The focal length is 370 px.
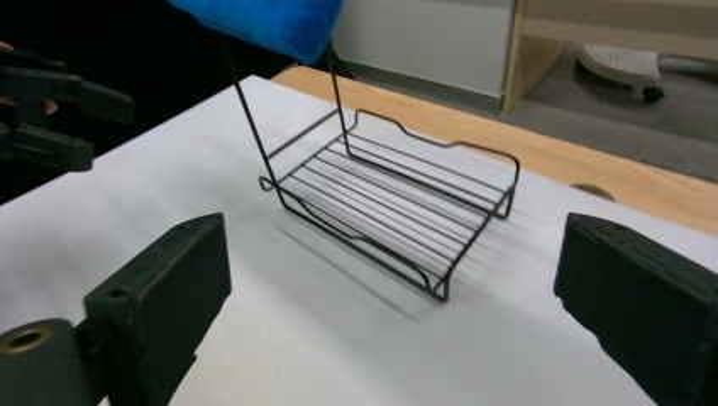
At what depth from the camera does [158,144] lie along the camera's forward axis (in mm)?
528

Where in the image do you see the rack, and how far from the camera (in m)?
(390, 203), 0.377 m

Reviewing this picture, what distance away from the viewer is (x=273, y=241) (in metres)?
0.36

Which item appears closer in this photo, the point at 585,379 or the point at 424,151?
the point at 585,379

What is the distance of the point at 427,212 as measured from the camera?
0.36m

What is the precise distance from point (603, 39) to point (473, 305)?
126.6 cm

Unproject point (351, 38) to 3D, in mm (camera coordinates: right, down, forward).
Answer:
(-34, -818, 1822)

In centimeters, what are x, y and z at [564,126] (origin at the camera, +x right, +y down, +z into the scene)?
(79.8, -29.6, 141.5)

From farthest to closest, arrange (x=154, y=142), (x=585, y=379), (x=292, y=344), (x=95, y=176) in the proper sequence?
(x=154, y=142)
(x=95, y=176)
(x=292, y=344)
(x=585, y=379)

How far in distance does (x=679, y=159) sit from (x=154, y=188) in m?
1.52

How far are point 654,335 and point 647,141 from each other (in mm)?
1576

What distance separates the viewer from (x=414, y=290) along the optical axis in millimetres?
300

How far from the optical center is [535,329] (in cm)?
26.4

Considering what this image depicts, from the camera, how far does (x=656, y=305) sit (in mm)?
68

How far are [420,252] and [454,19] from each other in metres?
1.35

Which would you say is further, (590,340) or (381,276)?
(381,276)

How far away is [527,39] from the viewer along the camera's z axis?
1.39m

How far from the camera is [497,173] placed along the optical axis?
0.39 metres
